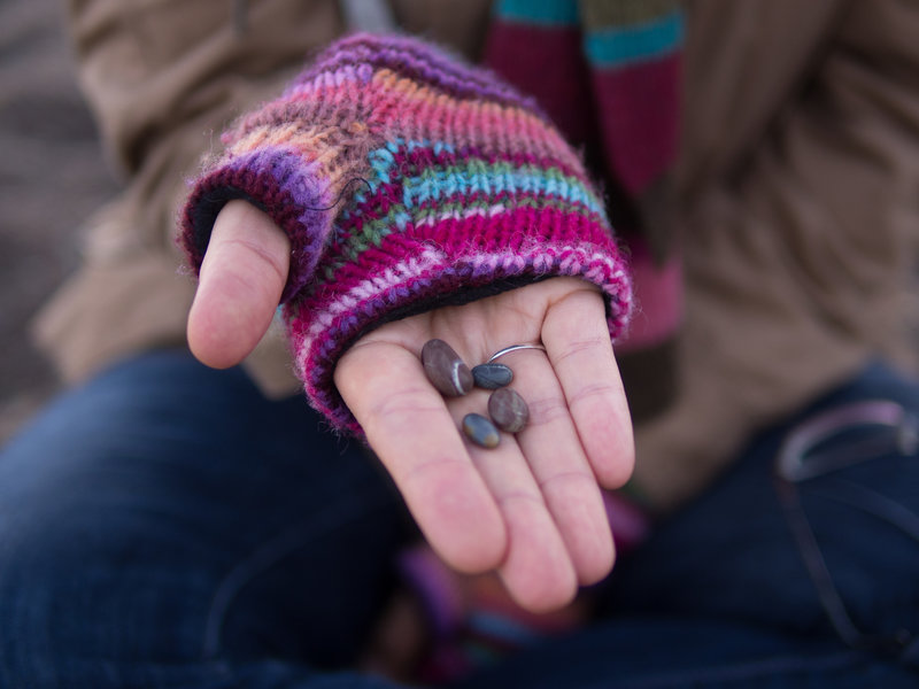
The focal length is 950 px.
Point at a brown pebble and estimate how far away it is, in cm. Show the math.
Pixel: (446, 369)
Edges: (425, 342), (464, 394)
Size in pixels = √((464 - 425)² + (394 - 342)²) = 65 px
Actual size ≈ 1.9 cm
Distance from the camera = focal length · actual size / size in pixels = 950 · 1.9 / 65 = 27.8 cm
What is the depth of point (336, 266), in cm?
29.5
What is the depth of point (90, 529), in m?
0.377
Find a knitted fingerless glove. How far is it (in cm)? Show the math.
Pixel: (406, 196)
Edges: (192, 190), (602, 207)
Size in pixels = √((602 - 192)² + (207 - 190)²) = 410 px
Actual size ≈ 13.0 cm
Distance from the camera = focal length · actual size / size in pixels = 950 · 13.0 / 410 = 30.1 cm
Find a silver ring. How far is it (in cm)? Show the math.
Pixel: (514, 349)
Edges: (488, 360), (541, 345)
Size in pixels = √((541 - 488)² + (360 - 345)²) = 55 px
Actual size ≈ 1.7 cm
Distance from the camera = focal length · actual size / size in pixels = 950 · 1.7 / 55 = 29.4 cm
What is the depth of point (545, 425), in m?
0.279
